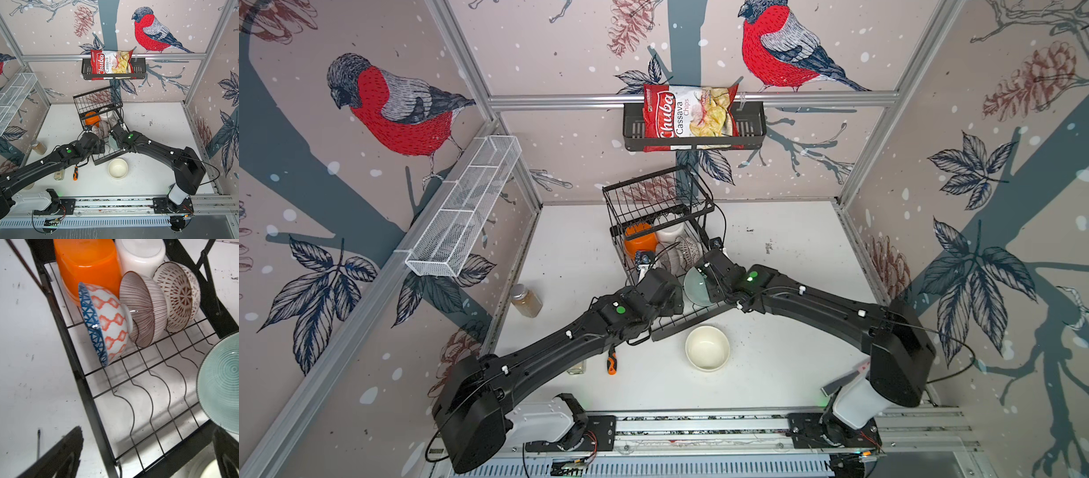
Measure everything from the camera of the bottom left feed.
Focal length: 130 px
Q1. Depth check: which is nearer the camera, the orange bowl seen at (87, 266) or the white bowl seen at (140, 253)?
A1. the orange bowl

Q2. What's the depth to the brown-patterned bowl seen at (179, 299)?
A2. 254 mm

Q3. What's the z-distance of the blue geometric bowl seen at (105, 321) from the camera?
A3. 164 mm

Q4. Depth estimate for the striped bowl seen at (143, 309), please.
A4. 250 mm

Q5. Say the depth of the spot at pixel (198, 390).
A5. 137 mm

Q6. The spot at pixel (10, 353) vs the spot at pixel (200, 440), which is nearer the lens?
A6. the spot at pixel (200, 440)

